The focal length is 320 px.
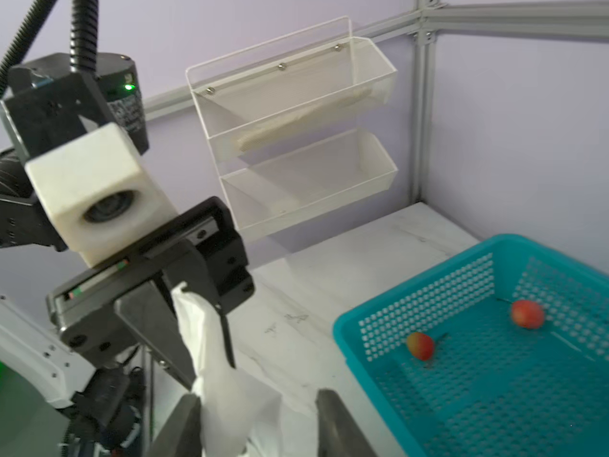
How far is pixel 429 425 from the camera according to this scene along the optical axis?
476mm

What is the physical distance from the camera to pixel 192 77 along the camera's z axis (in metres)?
0.56

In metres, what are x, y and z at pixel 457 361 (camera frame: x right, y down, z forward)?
(0.226, 0.189, 0.541)

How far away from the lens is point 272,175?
26.93 inches

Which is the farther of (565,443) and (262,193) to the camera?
(262,193)

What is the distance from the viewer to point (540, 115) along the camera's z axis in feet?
1.85

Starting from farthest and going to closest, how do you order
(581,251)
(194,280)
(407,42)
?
(407,42) > (581,251) > (194,280)

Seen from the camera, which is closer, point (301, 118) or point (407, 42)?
point (301, 118)

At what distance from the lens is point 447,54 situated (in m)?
0.68

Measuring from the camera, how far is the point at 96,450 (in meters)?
0.48

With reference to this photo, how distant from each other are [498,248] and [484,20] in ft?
1.12

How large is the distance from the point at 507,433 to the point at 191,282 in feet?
1.61

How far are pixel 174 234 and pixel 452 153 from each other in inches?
28.41

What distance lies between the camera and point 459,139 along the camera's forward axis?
0.73 metres

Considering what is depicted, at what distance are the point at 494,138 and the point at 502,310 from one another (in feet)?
0.94

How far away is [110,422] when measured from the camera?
0.43m

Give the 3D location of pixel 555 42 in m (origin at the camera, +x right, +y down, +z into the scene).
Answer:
(0.343, -0.245, 0.509)
